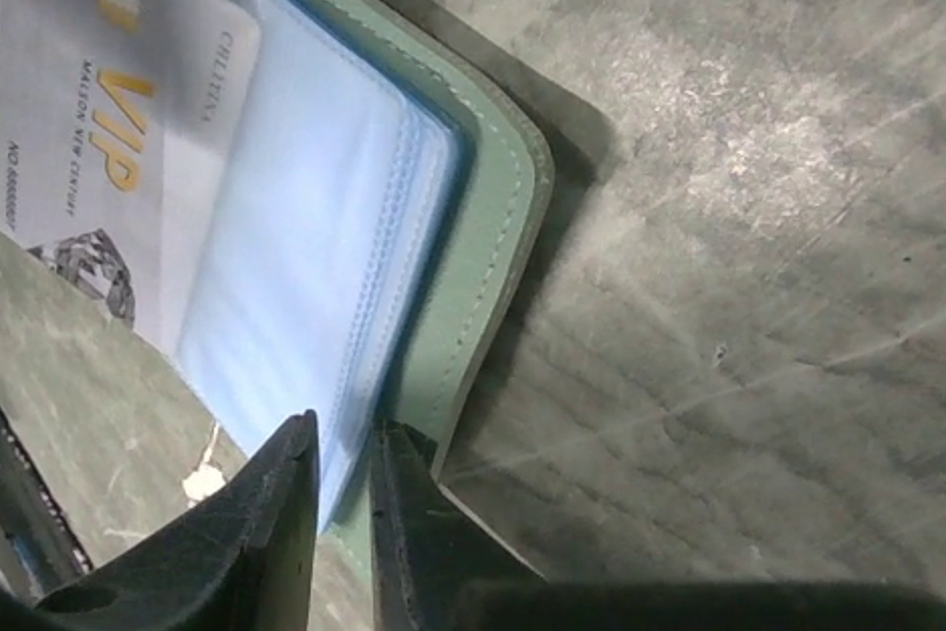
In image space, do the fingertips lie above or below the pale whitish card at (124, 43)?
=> Below
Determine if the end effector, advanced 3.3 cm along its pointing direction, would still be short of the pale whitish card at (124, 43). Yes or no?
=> Yes
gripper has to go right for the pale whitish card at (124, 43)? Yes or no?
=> No
